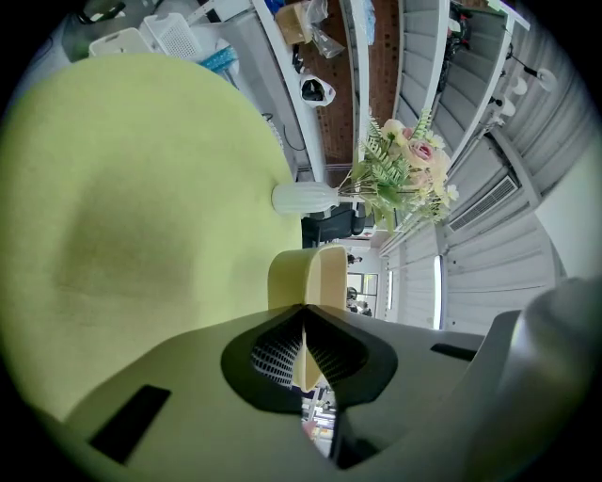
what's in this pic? A sideways fisheye view from a gripper over a yellow-green tabletop, with a white ribbed vase of pink and cream flowers and a pale yellow container near the gripper's dark jaws.
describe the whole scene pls The camera looks past a grey gripper with dark ribbed jaws at a yellow-green table, and the view is turned sideways. A white vase of pink and cream flowers with green leaves stands on the table, with a pale yellow container next to it. Behind are white baskets, some plastic bags, a brown floor area and a pale ceiling with lights.
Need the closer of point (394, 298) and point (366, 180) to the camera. Closer: point (366, 180)
